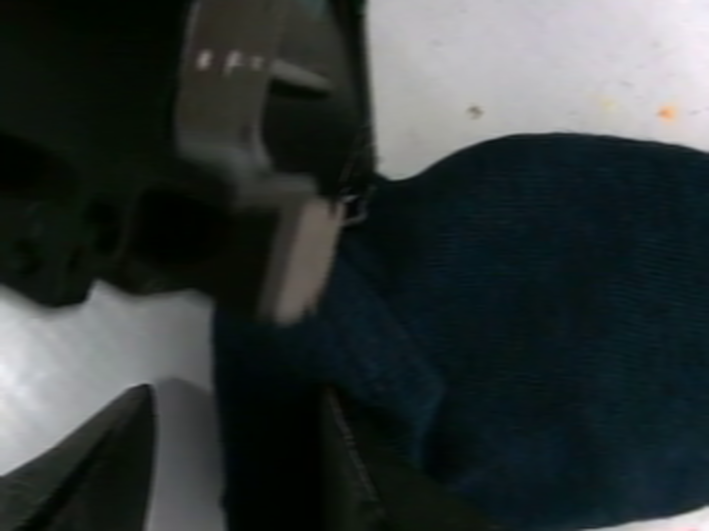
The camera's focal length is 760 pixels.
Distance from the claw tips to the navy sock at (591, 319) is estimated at 7.4 cm.
